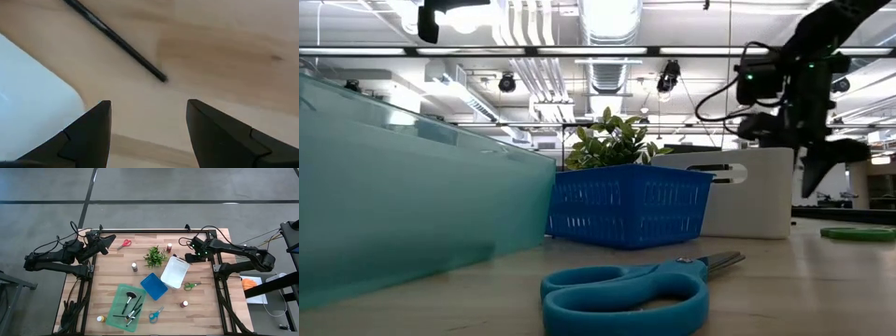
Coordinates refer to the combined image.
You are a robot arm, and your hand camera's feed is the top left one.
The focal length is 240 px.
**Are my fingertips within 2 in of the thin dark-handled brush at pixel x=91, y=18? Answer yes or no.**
no

